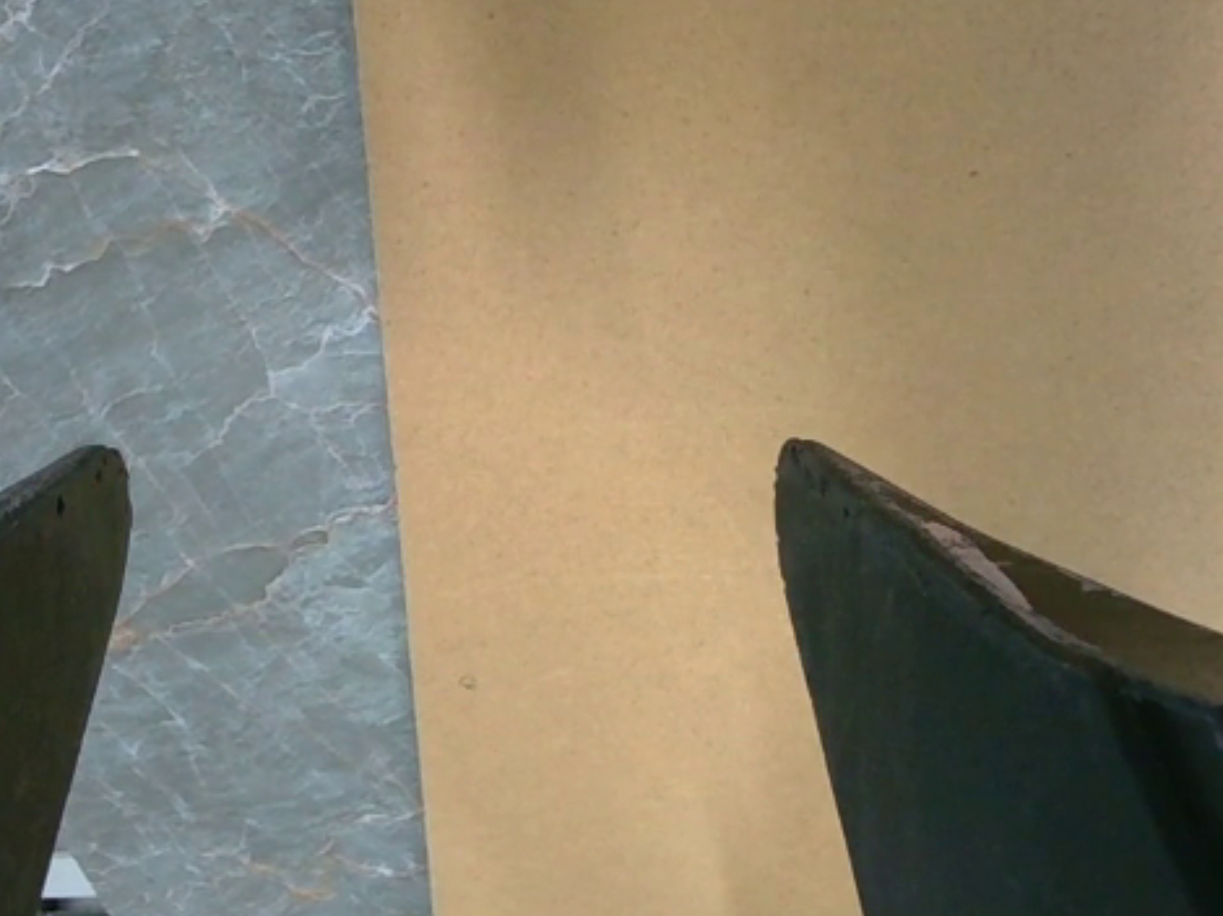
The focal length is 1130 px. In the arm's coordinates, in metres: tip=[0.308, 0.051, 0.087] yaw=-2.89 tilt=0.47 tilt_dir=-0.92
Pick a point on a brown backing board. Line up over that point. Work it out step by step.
Brown backing board: pixel (951, 35)
Where the gripper would land: (523, 255)
Offset right in the image ~ 0.069 m
Offset up in the image ~ 0.044 m
Image right, in the arm's axes = (cos(yaw), sin(yaw)) = (cos(-2.89), sin(-2.89)) = (-0.969, -0.249)
Image up, in the arm's axes = (-sin(yaw), cos(yaw)) = (0.249, -0.969)
Move = offset right * image right + offset up * image up = 0.069 * (-0.969, -0.249) + 0.044 * (0.249, -0.969) = (-0.056, -0.060) m
Goal = tip + move = (0.308, 0.051) + (-0.056, -0.060) = (0.252, -0.009) m
Distance to move = sqrt((-0.056)**2 + (-0.060)**2) = 0.082 m
Lined up before moving (within 0.02 m)? 0.082 >= 0.02, so no
